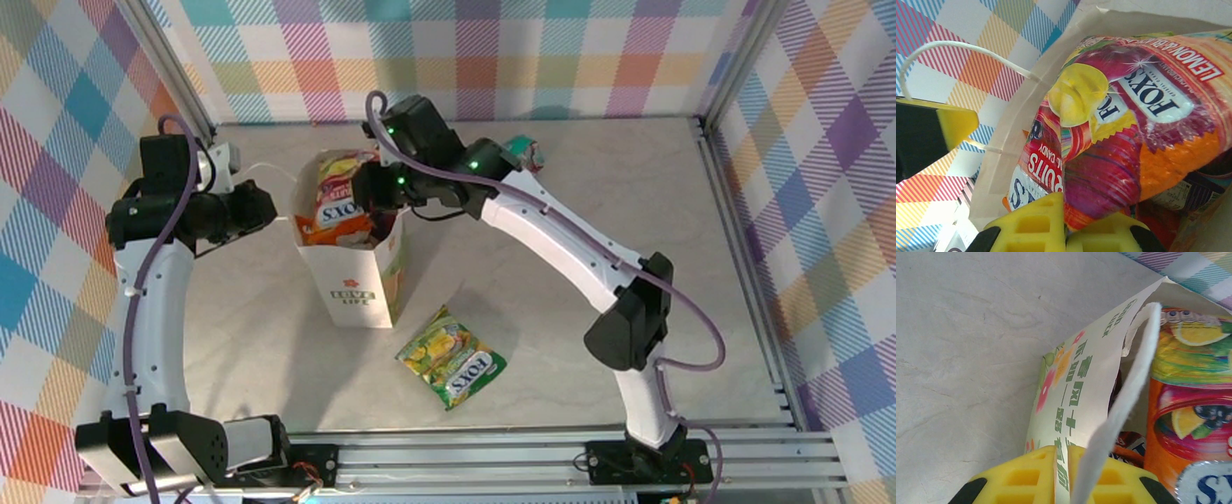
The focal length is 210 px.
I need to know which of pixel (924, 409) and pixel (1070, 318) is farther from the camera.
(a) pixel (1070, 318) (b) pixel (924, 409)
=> a
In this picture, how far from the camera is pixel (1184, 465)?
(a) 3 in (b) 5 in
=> b
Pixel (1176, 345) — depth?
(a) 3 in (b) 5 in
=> b
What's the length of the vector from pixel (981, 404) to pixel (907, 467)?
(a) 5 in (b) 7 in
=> a
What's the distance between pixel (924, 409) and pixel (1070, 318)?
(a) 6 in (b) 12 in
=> b
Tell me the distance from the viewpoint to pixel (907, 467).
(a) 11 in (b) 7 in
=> a
